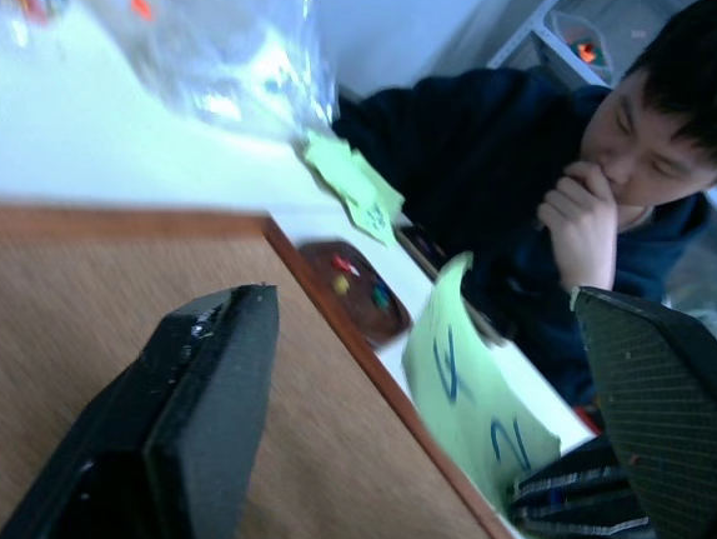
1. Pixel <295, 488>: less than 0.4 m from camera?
Yes.
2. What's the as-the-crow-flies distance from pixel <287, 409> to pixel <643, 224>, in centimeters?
59.0 cm.
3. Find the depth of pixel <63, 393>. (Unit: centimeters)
15.2 cm.
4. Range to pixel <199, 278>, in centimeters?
23.8 cm.
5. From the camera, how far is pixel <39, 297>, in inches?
6.7 in.
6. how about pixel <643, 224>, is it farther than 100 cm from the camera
No.
